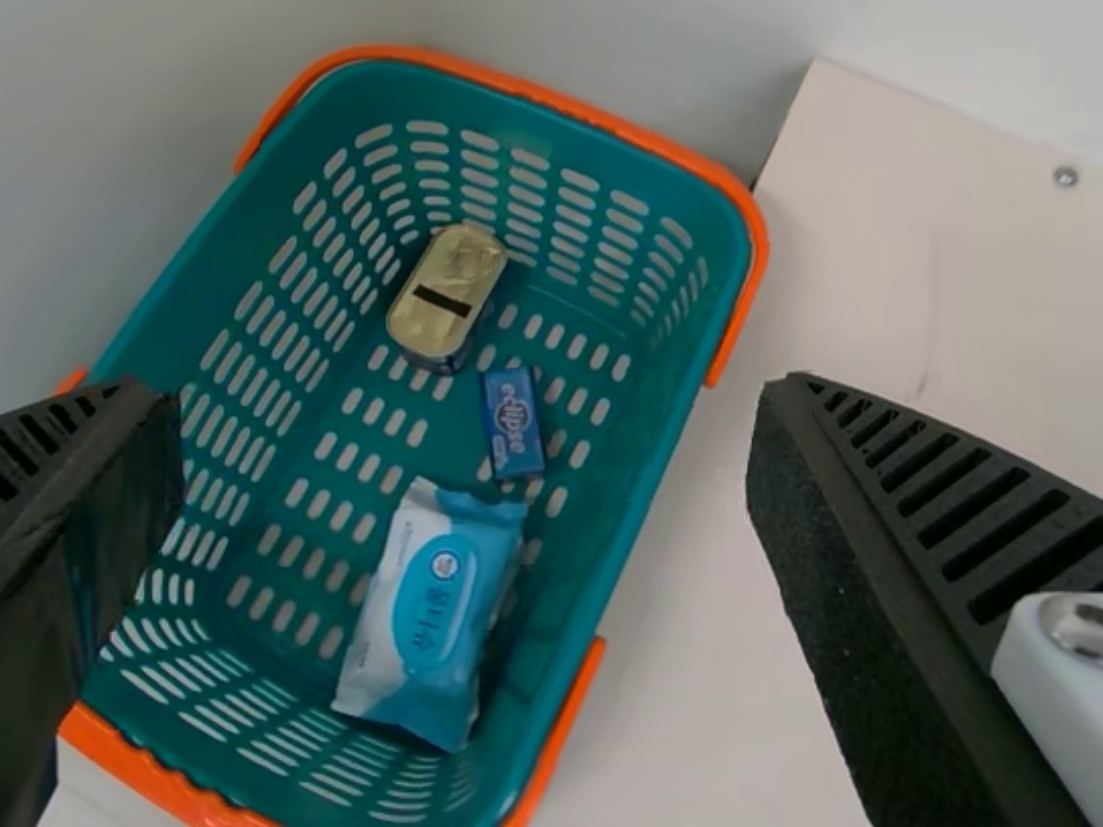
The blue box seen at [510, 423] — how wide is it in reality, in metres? 0.035 metres
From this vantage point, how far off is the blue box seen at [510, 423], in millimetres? 543 millimetres
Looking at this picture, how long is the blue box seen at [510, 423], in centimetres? 7.6 centimetres
